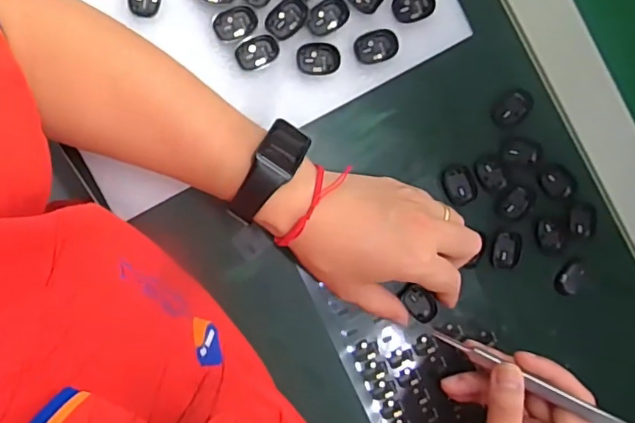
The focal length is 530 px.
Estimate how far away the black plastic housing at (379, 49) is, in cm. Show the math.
Edges: (354, 46), (398, 46)
True span ≈ 2.9 cm
Span in the image = 398 - 354 = 44 px
Depth = focal length * true span / span in the image = 530 * 2.9 / 44 = 34.9 cm
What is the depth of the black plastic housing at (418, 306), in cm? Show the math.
Edges: (403, 288), (436, 316)
True span ≈ 3.0 cm
Span in the image = sqrt((436 - 403)^2 + (316 - 288)^2) = 43 px
Depth = focal length * true span / span in the image = 530 * 3.0 / 43 = 37.0 cm
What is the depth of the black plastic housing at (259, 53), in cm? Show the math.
Edges: (236, 61), (277, 43)
True span ≈ 2.8 cm
Span in the image = sqrt((277 - 236)^2 + (61 - 43)^2) = 45 px
Depth = focal length * true span / span in the image = 530 * 2.8 / 45 = 33.0 cm
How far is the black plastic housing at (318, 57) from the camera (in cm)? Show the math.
Edges: (296, 59), (340, 59)
True span ≈ 2.8 cm
Span in the image = 340 - 296 = 44 px
Depth = focal length * true span / span in the image = 530 * 2.8 / 44 = 33.7 cm
